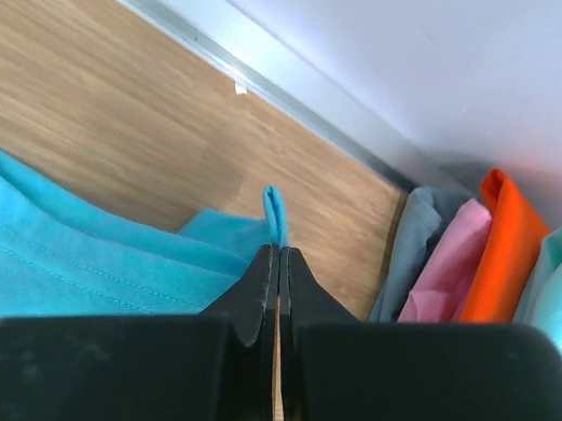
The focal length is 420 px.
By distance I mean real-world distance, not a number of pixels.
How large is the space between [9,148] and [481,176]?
0.852 feet

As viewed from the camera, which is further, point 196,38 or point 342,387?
point 196,38

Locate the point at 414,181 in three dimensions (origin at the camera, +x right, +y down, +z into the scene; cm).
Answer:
(8.7, -1.9, 27.3)

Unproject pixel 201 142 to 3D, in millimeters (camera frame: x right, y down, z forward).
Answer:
(-36, -31, 191)

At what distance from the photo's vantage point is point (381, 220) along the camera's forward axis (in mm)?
248

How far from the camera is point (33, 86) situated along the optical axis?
158 millimetres

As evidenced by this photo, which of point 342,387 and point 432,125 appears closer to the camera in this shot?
point 342,387

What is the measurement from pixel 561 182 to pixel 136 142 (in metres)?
0.229

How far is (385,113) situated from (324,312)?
189 millimetres

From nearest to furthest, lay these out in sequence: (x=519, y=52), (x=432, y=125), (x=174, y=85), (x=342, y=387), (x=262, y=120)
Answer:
1. (x=342, y=387)
2. (x=519, y=52)
3. (x=174, y=85)
4. (x=262, y=120)
5. (x=432, y=125)

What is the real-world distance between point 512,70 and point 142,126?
156 mm

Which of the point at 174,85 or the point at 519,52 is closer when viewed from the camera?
the point at 519,52

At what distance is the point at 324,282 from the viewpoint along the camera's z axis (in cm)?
23.2

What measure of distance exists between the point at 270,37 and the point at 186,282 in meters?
0.126

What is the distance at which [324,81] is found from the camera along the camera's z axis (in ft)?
0.759

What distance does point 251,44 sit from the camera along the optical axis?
20.5 centimetres

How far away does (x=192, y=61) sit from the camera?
18.6cm

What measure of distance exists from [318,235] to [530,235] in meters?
0.116

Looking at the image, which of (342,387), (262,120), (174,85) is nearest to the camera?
(342,387)

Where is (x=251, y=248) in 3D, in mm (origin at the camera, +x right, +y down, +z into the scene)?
(-13, 17, 189)

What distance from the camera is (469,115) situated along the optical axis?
0.707ft

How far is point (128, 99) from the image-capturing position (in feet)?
0.574

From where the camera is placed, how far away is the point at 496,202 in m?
0.232
